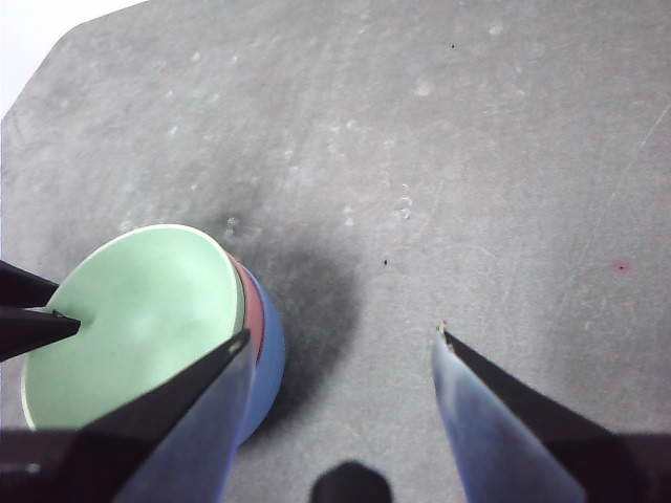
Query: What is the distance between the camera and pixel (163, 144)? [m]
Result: 0.570 m
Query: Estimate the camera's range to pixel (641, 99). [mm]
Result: 349 mm
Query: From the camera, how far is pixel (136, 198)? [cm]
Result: 53.5 cm
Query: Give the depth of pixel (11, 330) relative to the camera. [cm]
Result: 27.3 cm
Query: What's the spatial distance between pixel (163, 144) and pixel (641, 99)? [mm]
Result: 489 mm
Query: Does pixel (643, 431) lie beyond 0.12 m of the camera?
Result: yes
